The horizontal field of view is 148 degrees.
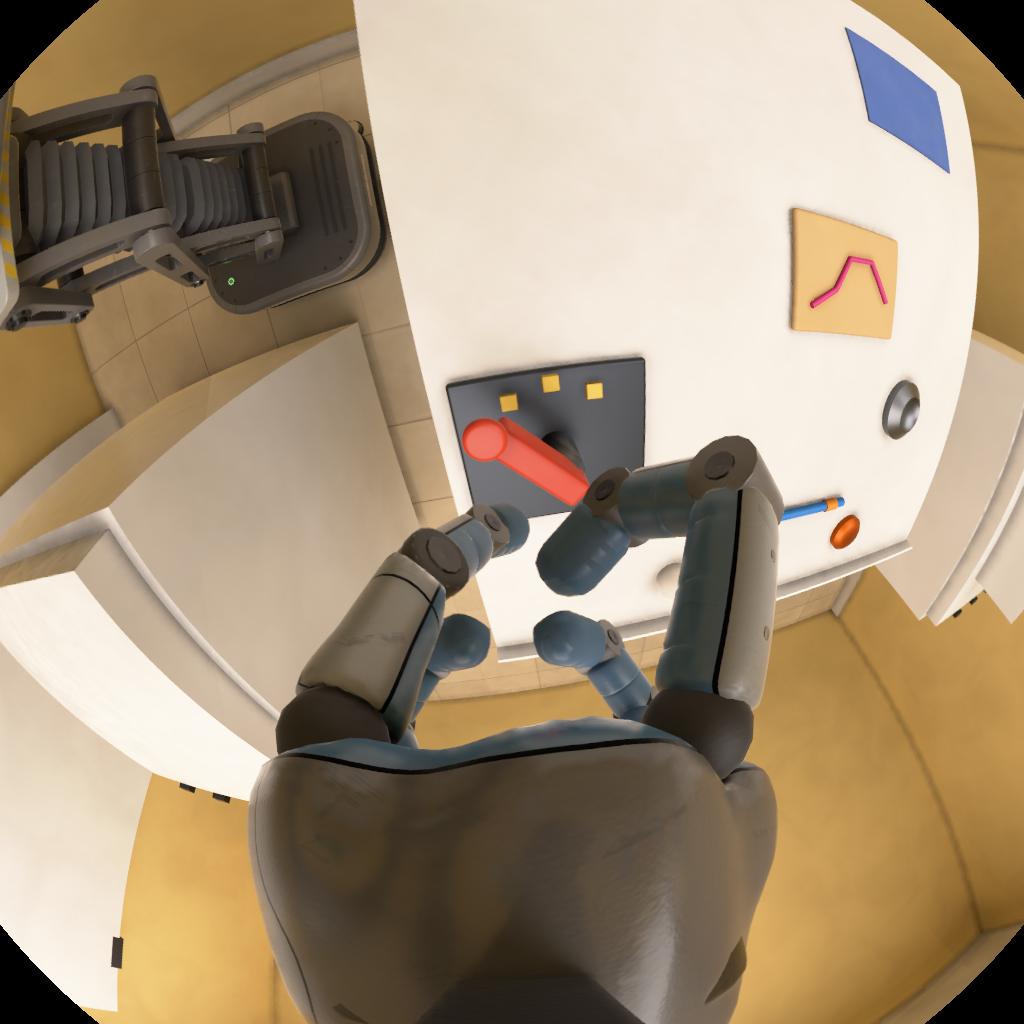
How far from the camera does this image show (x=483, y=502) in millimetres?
330

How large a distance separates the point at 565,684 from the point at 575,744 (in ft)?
7.820

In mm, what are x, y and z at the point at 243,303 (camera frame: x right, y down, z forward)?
(-645, -501, 707)

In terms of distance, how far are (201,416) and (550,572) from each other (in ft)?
1.761

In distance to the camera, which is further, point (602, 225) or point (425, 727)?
point (425, 727)

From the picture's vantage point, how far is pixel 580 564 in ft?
0.273

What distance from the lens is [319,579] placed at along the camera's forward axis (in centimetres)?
61.4

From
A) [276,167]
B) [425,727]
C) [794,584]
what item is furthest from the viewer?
[425,727]

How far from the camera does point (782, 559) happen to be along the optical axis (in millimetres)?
425

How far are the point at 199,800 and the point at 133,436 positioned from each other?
65.25 inches

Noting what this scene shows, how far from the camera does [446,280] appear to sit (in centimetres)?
23.3

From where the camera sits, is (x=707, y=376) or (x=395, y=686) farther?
(x=707, y=376)

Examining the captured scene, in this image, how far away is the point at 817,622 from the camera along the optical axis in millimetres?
2089

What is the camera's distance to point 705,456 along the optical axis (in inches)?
2.57

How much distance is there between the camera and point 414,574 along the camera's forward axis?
69 millimetres

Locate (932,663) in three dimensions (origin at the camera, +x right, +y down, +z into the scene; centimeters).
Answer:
(229.2, 82.6, 115.7)

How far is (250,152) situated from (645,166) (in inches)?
26.73

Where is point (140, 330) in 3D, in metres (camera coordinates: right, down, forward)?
(-1.304, -0.637, 0.846)

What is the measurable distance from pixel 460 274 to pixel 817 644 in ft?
9.407

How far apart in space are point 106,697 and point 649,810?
2.410 feet

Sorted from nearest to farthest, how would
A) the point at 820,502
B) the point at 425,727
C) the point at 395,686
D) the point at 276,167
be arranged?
the point at 395,686 → the point at 820,502 → the point at 276,167 → the point at 425,727

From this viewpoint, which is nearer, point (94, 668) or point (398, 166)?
point (398, 166)

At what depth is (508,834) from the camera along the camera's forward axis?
0.024 metres
